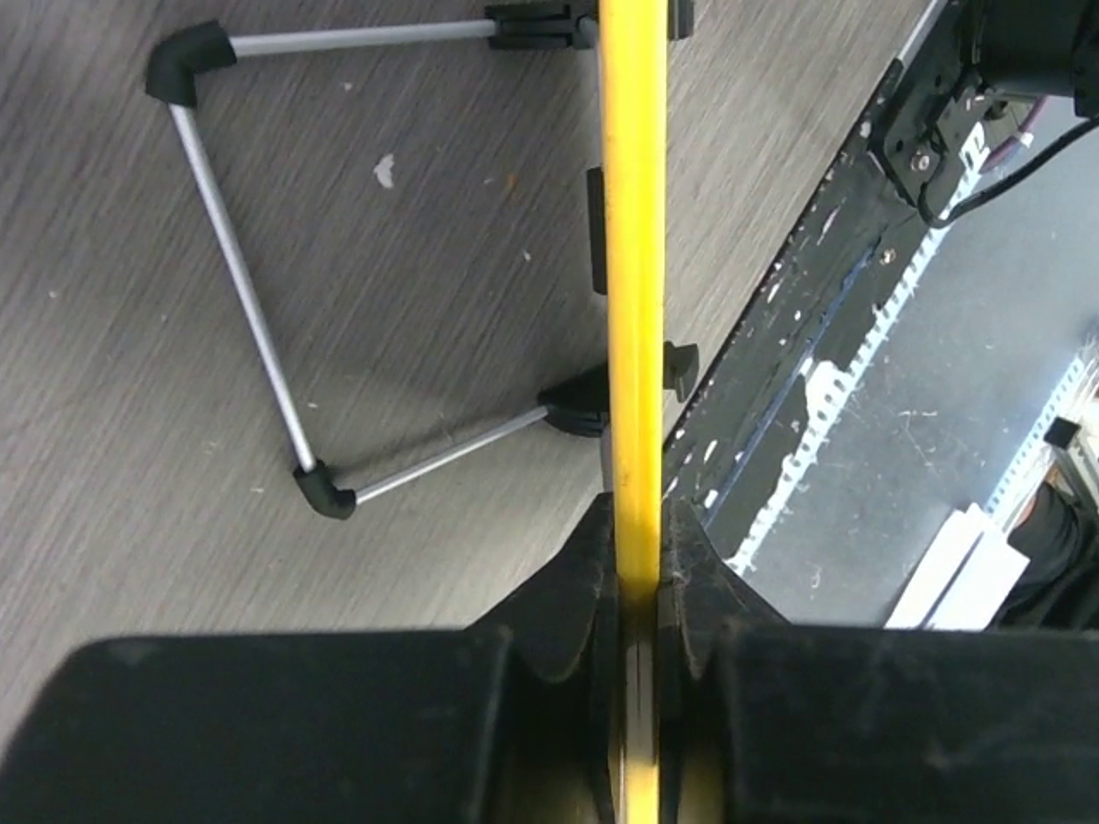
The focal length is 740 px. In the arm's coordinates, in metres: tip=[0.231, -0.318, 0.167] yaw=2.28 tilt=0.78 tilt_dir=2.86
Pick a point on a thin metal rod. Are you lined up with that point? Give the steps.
Thin metal rod: at (181, 112)
Where the gripper would land if lowered vertically: (361, 314)
Offset right in the picture ≈ -0.040 m
Offset up in the picture ≈ 0.067 m
Picture right, in the arm's axes = (cos(yaw), sin(yaw)) = (cos(2.28), sin(2.28)) = (-0.651, 0.759)
Picture up, in the arm's axes = (-sin(yaw), cos(yaw)) = (-0.759, -0.651)
Move = offset right × picture right + offset up × picture up = -0.040 × (-0.651, 0.759) + 0.067 × (-0.759, -0.651) = (-0.025, -0.074) m
New position = tip + move = (0.231, -0.318) + (-0.025, -0.074) = (0.206, -0.392) m
Length of the move = √((-0.025)² + (-0.074)²) = 0.078 m
Lined up (within 0.02 m)? 0.078 ≥ 0.02, so no
